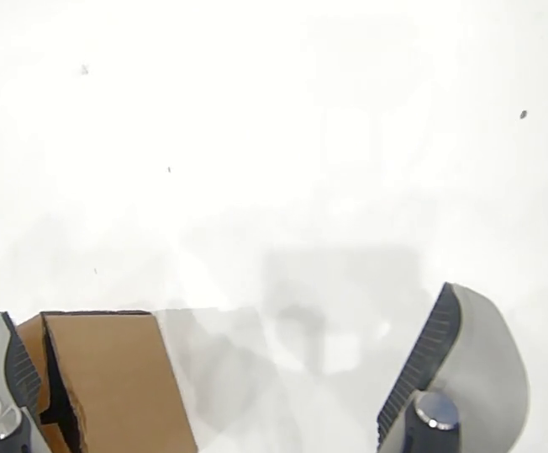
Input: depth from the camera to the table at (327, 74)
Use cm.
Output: About 22.3 cm.
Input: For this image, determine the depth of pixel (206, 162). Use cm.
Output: Roughly 23.1 cm.
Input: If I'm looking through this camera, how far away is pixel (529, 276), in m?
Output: Maybe 0.177 m.
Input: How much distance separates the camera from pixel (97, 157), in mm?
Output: The depth is 255 mm.
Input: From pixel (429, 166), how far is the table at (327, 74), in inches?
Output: ~2.7 in
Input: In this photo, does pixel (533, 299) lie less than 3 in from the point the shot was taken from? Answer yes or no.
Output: no
